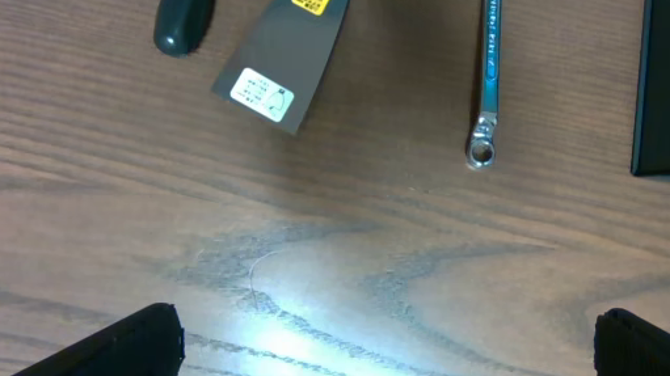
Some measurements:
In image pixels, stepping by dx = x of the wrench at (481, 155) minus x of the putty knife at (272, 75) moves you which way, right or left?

right

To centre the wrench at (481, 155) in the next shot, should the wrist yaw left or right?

right

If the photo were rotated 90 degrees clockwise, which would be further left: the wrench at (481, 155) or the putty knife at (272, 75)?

the wrench

